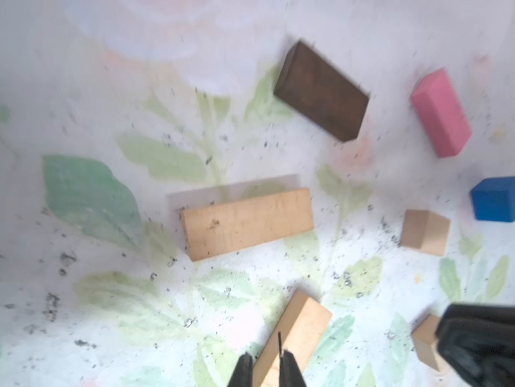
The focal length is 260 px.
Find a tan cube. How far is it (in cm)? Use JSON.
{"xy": [426, 227], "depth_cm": 19.6}
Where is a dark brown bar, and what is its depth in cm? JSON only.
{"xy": [311, 87], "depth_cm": 15.2}
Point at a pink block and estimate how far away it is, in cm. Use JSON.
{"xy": [434, 98], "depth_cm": 19.8}
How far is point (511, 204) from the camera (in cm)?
22.7
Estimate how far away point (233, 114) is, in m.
0.149
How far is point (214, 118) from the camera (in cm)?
14.5
